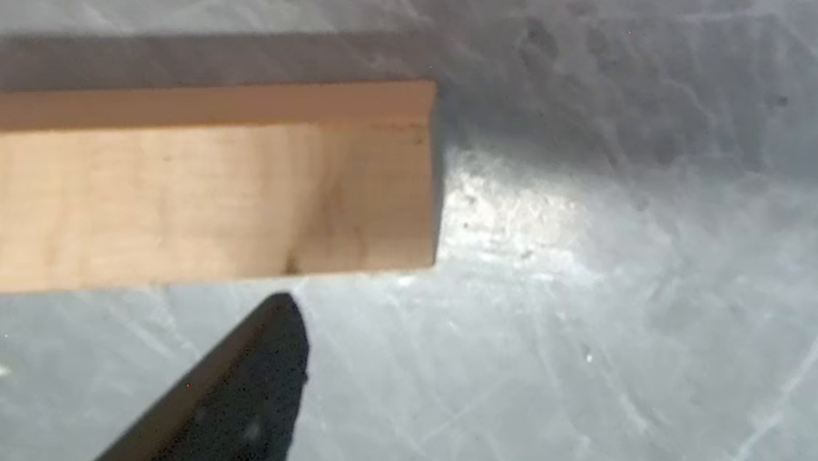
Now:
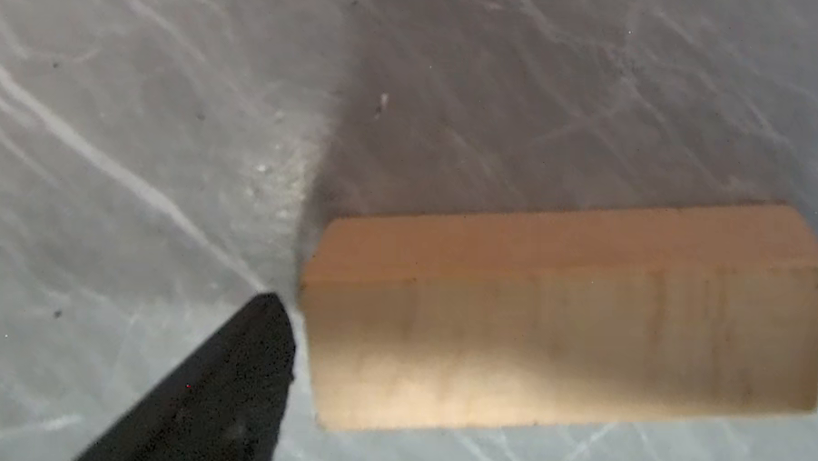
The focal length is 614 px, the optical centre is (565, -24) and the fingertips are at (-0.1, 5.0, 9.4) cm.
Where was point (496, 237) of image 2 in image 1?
[122, 105]
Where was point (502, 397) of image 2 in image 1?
[114, 258]
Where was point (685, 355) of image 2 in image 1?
[296, 212]
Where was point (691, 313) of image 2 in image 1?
[296, 169]
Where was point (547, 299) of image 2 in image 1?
[149, 154]
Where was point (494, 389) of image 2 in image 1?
[104, 250]
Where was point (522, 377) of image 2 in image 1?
[133, 237]
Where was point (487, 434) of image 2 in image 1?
[151, 315]
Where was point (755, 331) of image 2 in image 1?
[363, 187]
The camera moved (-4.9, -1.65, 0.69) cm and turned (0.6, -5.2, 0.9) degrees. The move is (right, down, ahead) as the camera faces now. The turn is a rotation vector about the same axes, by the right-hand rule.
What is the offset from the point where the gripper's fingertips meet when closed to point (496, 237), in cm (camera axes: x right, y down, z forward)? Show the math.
In image 1: (122, 105)
Lens distortion: small
Corrected for the turn = (122, 105) rotated by (-0.6, 5.2, -0.9) degrees = (203, 110)
Parallax in x = 203 - 496 = -293 px
Pixels from centre = 203 - 565 = -362 px
Depth = (focal length × move right - pixels from centre × move ahead) / parallax = (614 × (-4.9) - (-362) × 0.69) / (-293) = (-3008.6 - (-249.78)) / (-293) = -2758.82 / (-293) = 9.4 cm
Right of the camera ≈ -1.1 cm
Down from the camera ≈ 3.8 cm
Offset = (right, down, depth) - fingertips = (-1.1, 3.8, 9.4) - (-0.1, 5.0, 9.4) = (-1.0, -1.2, 0.0) cm
Between the fingers? maybe
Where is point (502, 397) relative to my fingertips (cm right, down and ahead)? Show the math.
In image 1: (114, 258)
Lens distortion: small
Corrected for the turn = (114, 258) rotated by (-0.6, 5.2, -0.9) degrees = (197, 255)
Parallax in x = 197 - 502 = -305 px
Pixels from centre = 197 - 565 = -368 px
Depth = (focal length × move right - pixels from centre × move ahead) / parallax = (614 × (-4.9) - (-368) × 0.69) / (-305) = (-3008.6 - (-253.92)) / (-305) = -2754.68 / (-305) = 9.0 cm
Right of the camera ≈ -0.9 cm
Down from the camera ≈ 5.8 cm
Offset = (right, down, depth) - fingertips = (-0.9, 5.8, 9.0) - (-0.1, 5.0, 9.4) = (-0.8, 0.8, -0.4) cm
Between the fingers? yes
